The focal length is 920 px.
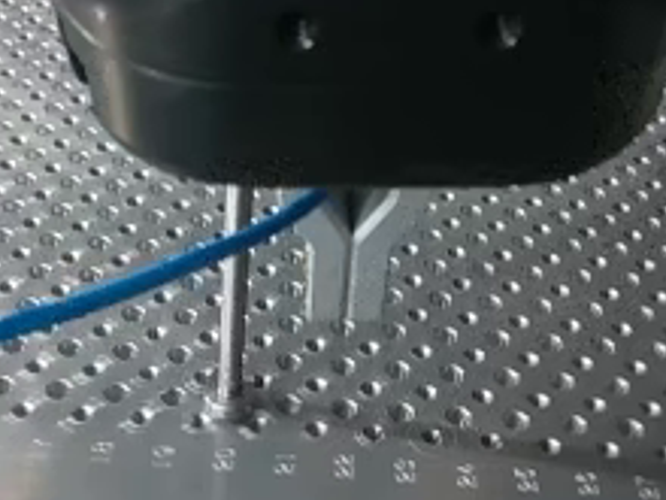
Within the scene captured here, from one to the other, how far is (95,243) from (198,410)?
0.10 metres

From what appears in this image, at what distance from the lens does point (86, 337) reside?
1.095 feet

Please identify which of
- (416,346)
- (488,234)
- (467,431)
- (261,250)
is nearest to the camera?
(467,431)

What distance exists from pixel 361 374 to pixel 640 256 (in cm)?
14.6

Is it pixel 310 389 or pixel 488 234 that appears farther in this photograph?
pixel 488 234

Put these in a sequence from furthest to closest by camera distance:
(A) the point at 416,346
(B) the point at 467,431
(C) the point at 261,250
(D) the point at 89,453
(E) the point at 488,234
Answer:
(E) the point at 488,234
(C) the point at 261,250
(A) the point at 416,346
(B) the point at 467,431
(D) the point at 89,453

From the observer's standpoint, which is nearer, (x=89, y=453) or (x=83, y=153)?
(x=89, y=453)

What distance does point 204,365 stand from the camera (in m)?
0.33

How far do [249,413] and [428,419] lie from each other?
6.2 centimetres

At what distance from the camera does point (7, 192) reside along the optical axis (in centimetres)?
39.3

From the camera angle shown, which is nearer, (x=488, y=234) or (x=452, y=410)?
(x=452, y=410)

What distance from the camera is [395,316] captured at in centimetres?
36.0

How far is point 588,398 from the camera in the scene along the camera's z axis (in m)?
0.34

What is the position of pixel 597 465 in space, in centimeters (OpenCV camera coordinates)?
(8.9, 7.2, 31.5)

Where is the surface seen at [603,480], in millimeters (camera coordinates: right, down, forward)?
(89, 76, 311)

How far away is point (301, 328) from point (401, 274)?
0.178ft

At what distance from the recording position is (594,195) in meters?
0.44

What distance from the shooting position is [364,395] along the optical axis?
1.074 ft

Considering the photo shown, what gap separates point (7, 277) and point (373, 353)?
146 millimetres

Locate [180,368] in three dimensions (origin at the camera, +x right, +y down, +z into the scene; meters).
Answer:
(-0.055, 0.042, 0.327)

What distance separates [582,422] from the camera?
0.33m

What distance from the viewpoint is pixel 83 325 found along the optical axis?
0.34m
